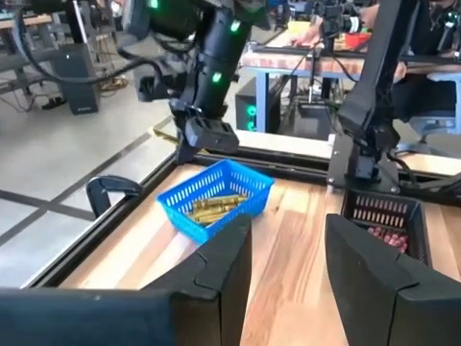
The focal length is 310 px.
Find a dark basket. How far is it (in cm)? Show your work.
Position in the image: (388, 211)
Endpoints: (349, 193), (426, 235)
Size in the image = √((426 − 349)² + (235 − 193)²) = 88 px
Actual size ≈ 12.5 cm
Depth = focal length × actual size ÷ size in the image = 310 × 12.5 ÷ 88 = 44.0 cm
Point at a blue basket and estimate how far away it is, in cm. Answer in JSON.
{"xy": [226, 179], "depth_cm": 55.9}
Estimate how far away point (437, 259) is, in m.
0.44
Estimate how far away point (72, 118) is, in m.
3.10
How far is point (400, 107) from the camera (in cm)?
181.5
